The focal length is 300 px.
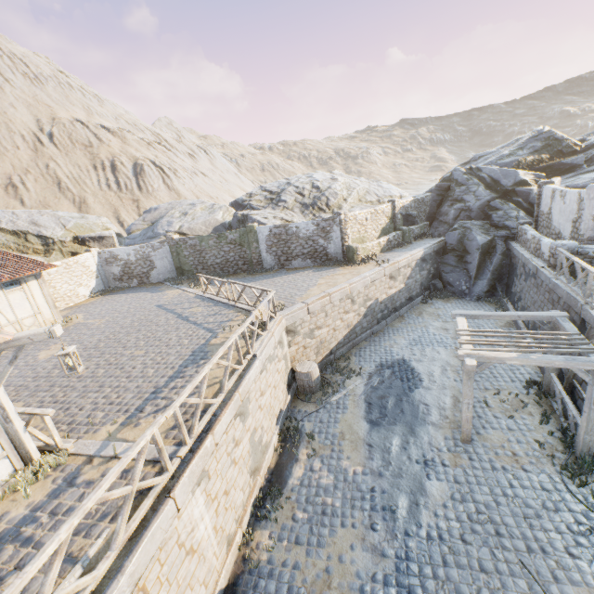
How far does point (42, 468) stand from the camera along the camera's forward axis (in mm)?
6008

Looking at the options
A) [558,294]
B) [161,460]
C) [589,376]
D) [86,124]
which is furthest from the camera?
[86,124]

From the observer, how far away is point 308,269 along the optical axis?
19109 millimetres

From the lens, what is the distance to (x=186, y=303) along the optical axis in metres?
16.1

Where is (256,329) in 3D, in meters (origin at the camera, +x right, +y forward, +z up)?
(-1.32, 9.72, -1.08)

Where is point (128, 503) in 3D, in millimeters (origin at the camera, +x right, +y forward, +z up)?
(-2557, 4508, -3134)

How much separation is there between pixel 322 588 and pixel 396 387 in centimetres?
715

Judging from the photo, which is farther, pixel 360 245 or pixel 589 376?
pixel 360 245

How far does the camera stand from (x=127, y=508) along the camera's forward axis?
4484 millimetres

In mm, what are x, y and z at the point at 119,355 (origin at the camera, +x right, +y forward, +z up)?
(-6644, 11102, -2168)

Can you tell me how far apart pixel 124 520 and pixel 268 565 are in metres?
4.18

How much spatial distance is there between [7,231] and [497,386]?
30962mm

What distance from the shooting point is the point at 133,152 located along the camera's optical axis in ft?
167

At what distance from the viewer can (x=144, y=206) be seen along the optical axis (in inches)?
1686

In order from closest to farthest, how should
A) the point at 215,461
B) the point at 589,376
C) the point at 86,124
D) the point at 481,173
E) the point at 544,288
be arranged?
the point at 215,461 < the point at 589,376 < the point at 544,288 < the point at 481,173 < the point at 86,124

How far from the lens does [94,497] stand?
157 inches

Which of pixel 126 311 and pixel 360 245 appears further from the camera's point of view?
pixel 360 245

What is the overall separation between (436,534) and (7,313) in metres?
18.6

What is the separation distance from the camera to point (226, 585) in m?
6.56

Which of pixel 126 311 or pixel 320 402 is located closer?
pixel 320 402

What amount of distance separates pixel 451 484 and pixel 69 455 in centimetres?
931

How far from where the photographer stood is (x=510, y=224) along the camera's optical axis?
1828 cm

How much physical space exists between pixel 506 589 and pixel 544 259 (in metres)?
12.7
